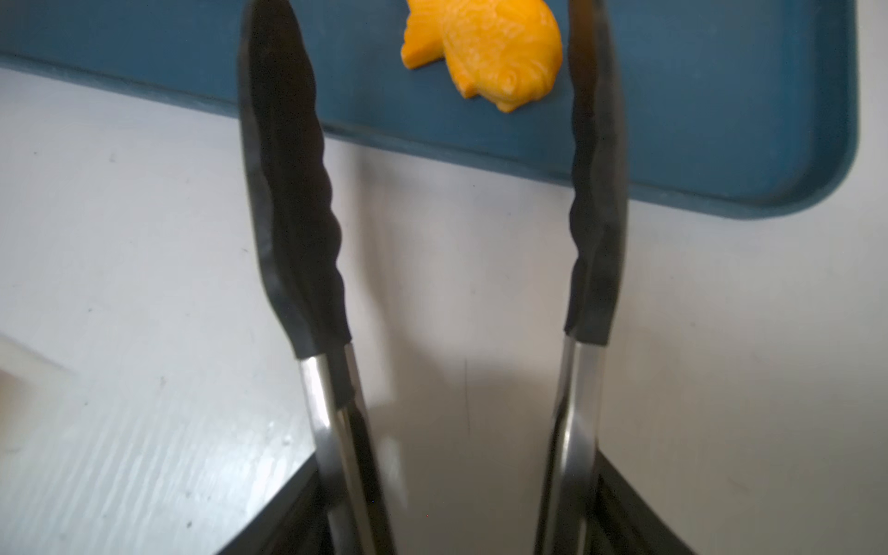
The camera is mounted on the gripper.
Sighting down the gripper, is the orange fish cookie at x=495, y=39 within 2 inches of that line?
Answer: No
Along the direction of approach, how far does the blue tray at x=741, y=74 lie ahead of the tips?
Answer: Roughly 8.4 centimeters.
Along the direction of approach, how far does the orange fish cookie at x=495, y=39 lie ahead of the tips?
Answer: 6.8 centimeters ahead.
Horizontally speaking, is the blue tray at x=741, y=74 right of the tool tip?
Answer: Yes
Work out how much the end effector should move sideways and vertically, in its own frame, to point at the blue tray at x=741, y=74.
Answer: Move the gripper 11.6 centimeters to the right and 9.9 centimeters up.
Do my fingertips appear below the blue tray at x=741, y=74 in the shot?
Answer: Yes.
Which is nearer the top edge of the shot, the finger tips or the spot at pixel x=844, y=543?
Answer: The finger tips are closer to the top edge than the spot at pixel x=844, y=543.
